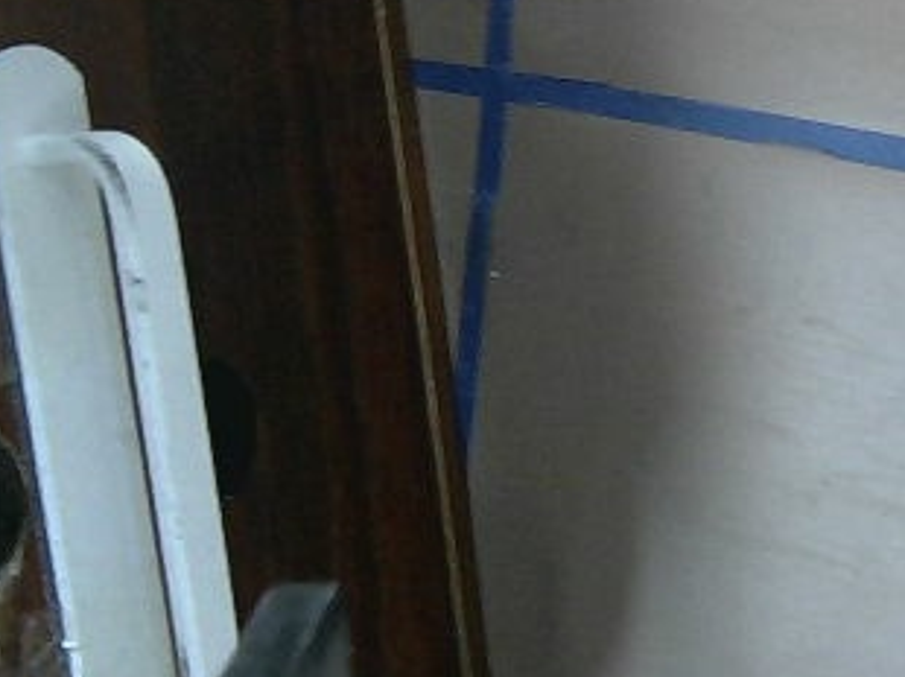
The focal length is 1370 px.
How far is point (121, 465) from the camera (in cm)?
31.9
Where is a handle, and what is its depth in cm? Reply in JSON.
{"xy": [100, 339], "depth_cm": 31.3}
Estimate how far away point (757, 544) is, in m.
0.42
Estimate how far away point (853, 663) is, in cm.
41.7
